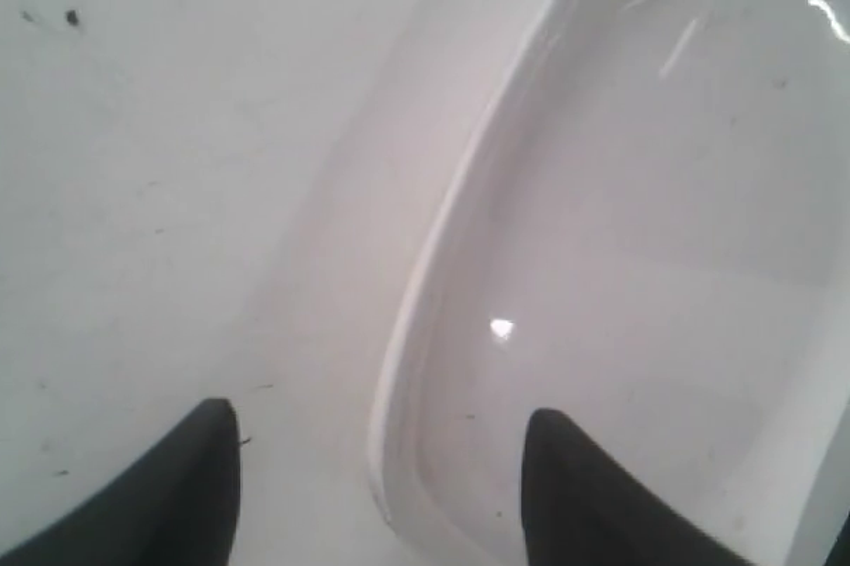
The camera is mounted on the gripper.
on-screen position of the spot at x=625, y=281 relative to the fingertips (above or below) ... above
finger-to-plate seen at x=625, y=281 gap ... 15.5 cm
